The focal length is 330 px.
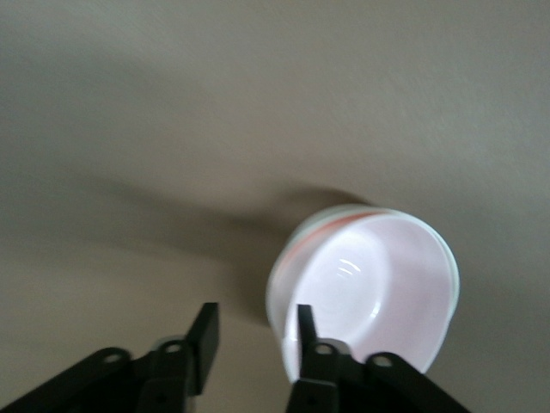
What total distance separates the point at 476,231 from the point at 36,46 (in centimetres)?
30.8

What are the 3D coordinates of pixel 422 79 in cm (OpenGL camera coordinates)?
(9.0, 8.2, -20.7)

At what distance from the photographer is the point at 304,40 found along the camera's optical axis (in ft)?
0.654

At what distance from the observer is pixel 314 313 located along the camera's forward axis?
0.229 meters

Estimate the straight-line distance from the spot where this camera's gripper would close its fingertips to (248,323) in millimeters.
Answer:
93

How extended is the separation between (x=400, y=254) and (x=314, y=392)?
150 mm

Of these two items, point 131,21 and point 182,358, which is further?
point 131,21

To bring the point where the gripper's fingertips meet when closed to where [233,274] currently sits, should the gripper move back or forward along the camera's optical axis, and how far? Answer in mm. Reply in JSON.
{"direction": "forward", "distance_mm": 78}

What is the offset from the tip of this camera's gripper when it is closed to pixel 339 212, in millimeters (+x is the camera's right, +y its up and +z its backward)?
(48, 61, -41)

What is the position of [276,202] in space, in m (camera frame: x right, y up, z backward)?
(-0.001, 0.005, -0.228)

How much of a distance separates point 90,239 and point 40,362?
4.63 inches

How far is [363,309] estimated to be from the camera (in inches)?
9.20

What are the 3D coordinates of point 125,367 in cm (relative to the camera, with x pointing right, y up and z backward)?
(-5.0, -5.2, -10.9)

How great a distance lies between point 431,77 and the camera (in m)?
0.207

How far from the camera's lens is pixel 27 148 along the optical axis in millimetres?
214

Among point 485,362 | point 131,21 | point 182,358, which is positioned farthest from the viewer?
point 485,362

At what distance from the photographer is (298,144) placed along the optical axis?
217 millimetres

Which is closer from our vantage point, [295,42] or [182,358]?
[182,358]

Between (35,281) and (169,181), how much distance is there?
0.420ft

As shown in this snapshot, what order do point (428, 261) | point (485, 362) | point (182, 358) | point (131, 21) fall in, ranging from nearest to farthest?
point (182, 358)
point (131, 21)
point (428, 261)
point (485, 362)

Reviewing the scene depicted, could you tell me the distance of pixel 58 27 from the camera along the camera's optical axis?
7.67 inches

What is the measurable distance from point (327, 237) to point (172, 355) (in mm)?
103

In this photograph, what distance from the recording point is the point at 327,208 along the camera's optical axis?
8.90 inches

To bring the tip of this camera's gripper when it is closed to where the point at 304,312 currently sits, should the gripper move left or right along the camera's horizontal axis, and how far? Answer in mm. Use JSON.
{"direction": "right", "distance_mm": 23}

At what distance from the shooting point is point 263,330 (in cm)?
25.5

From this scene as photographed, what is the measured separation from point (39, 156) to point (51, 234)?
5.4cm

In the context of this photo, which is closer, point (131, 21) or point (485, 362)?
point (131, 21)
